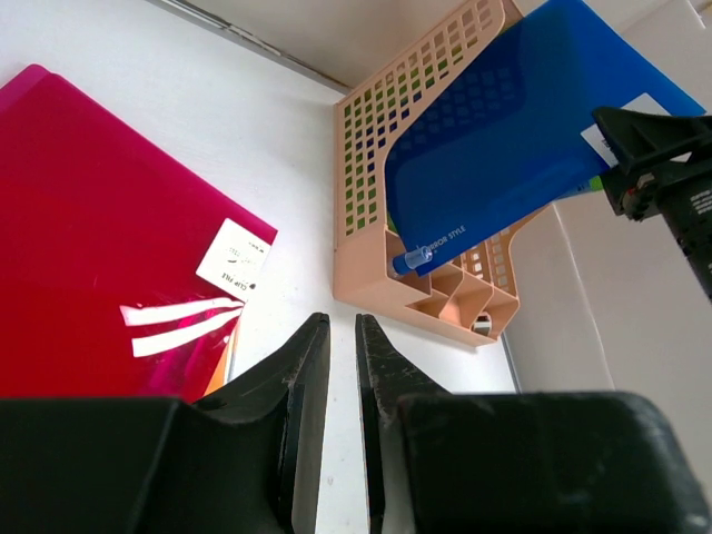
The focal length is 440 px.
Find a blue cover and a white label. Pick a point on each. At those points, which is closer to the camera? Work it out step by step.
Blue cover: pixel (497, 149), depth ~ 48.5 cm
White label: pixel (230, 266), depth ~ 40.7 cm
Depths: 40.7 < 48.5
Closer: white label
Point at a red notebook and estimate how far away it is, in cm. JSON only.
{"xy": [131, 261], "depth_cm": 35.0}
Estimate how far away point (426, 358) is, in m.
0.63
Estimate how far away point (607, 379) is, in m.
0.76
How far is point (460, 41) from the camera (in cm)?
50.8
